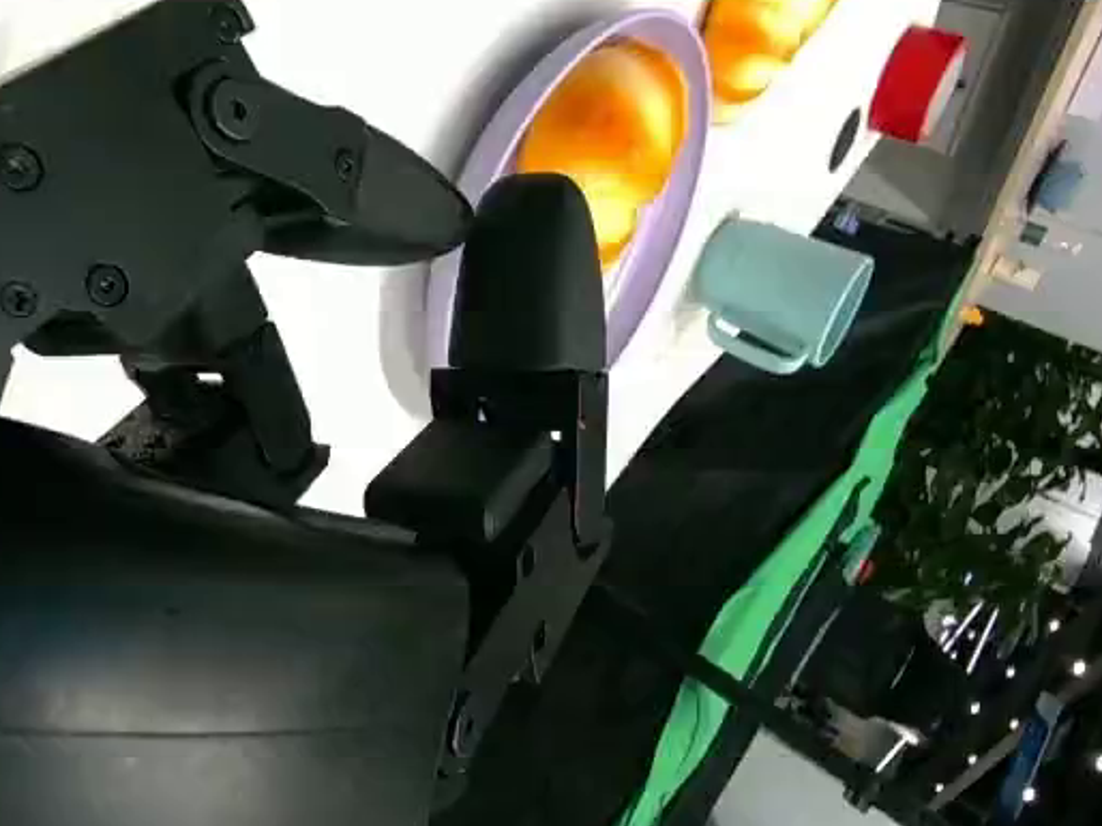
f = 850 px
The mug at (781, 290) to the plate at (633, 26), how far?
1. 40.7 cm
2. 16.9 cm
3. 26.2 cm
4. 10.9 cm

3.

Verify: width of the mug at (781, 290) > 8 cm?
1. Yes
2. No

1.

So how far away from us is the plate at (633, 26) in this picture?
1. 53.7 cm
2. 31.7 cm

2.

